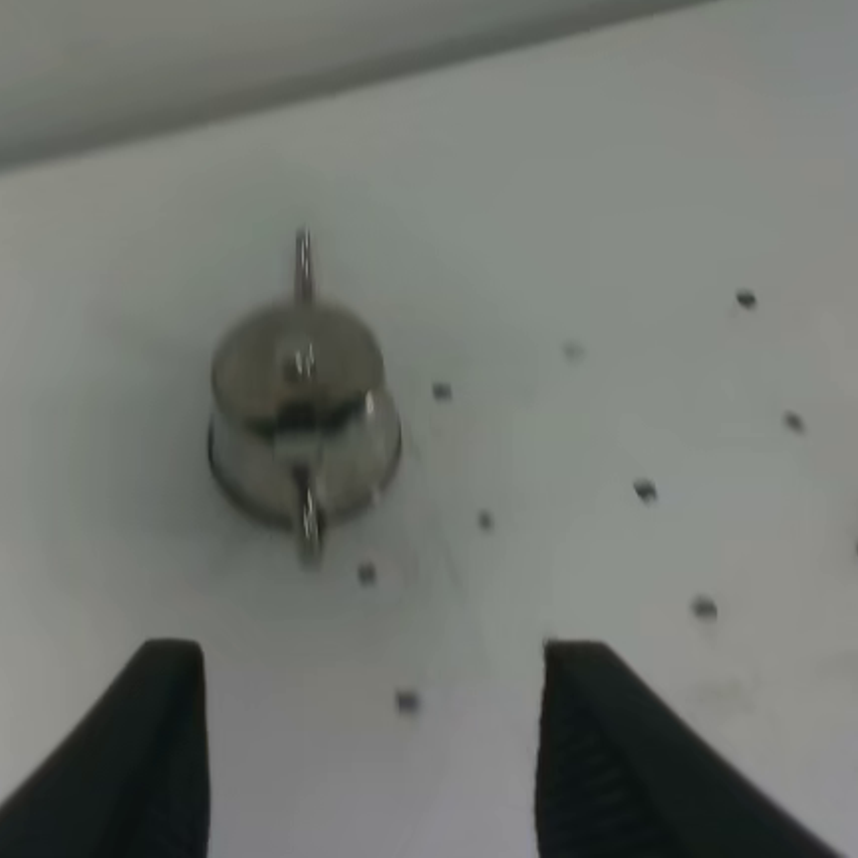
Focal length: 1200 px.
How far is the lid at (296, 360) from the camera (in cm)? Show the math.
Real size ~ 7.1 cm
Opposite edges: (212, 373), (377, 348)
Size in pixels = sqrt((377 - 212)**2 + (373 - 348)**2) = 167 px
Distance from the camera = focal length * real size / size in pixels = 1200 * 7.1 / 167 = 51.0 cm
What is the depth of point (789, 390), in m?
0.595
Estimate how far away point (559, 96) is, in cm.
71.0
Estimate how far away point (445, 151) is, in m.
0.693
